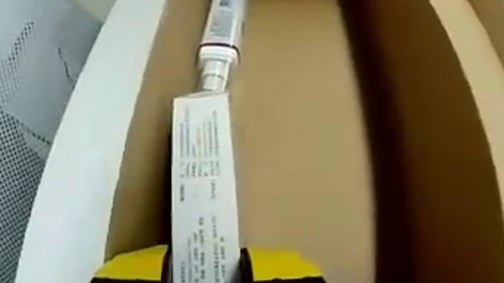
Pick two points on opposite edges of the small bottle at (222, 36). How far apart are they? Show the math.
Real size ≈ 2.8 cm
Opposite edges: (203, 34), (241, 39)
Apparent size = sqrt((241 - 203)^2 + (39 - 34)^2) = 38 px
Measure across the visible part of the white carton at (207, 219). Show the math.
Real size ≈ 2.7 cm
Opposite edges: (172, 221), (238, 219)
Apparent size = sqrt((238 - 172)^2 + (221 - 219)^2) = 66 px
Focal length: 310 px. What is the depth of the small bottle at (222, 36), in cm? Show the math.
Depth = focal length * real size / apparent size = 310 * 2.8 / 38 = 22.8 cm
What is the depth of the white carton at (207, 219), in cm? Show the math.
Depth = focal length * real size / apparent size = 310 * 2.7 / 66 = 12.7 cm
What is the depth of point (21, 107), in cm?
24.5
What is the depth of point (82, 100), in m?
0.246
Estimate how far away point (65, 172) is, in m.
0.213
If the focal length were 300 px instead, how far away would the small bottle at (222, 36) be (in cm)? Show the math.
Depth = focal length * real size / apparent size = 300 * 2.8 / 38 = 22.1 cm
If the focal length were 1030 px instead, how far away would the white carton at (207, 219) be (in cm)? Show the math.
Depth = focal length * real size / apparent size = 1030 * 2.7 / 66 = 42.1 cm
